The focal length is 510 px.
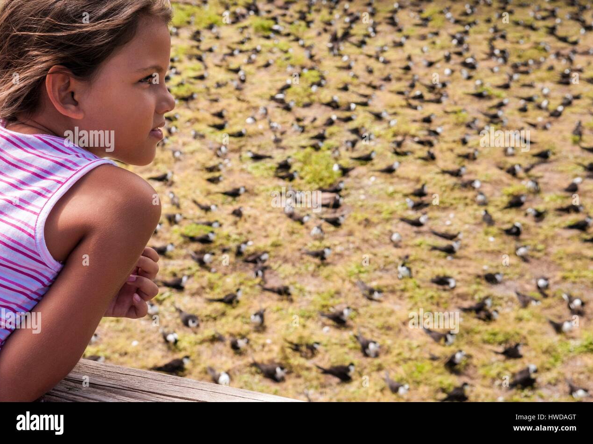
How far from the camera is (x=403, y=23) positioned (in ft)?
38.4

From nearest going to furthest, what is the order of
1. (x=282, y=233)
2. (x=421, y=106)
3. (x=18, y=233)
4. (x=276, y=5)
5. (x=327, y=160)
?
(x=18, y=233) < (x=282, y=233) < (x=327, y=160) < (x=421, y=106) < (x=276, y=5)

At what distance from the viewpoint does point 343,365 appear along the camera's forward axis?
426 cm

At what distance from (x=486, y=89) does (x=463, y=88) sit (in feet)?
1.24

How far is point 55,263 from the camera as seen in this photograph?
1.27 m

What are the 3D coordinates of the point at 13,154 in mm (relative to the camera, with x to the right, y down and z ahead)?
(-738, -175, 1327)

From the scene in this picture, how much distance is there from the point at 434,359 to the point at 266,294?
5.53 ft

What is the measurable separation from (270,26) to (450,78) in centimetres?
410

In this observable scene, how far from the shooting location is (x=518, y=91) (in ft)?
29.5

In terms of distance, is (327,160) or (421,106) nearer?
(327,160)

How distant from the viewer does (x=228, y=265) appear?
5.34 metres

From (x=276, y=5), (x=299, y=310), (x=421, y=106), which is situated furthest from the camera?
(x=276, y=5)

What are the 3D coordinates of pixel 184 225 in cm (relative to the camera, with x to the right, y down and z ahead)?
(-129, 4, 587)

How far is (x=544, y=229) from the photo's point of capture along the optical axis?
19.4 ft

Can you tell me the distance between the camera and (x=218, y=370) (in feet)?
13.9

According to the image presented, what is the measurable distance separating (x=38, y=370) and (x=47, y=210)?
16.2 inches

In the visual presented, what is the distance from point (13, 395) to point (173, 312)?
3566 millimetres

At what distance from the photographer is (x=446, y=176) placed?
678 centimetres

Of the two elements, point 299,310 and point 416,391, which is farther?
point 299,310

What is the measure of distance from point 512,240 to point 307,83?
480 cm

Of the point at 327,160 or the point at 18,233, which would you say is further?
the point at 327,160

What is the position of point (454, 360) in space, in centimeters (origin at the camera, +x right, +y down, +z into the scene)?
(134, 117, 431)

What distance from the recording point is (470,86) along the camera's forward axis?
9119mm
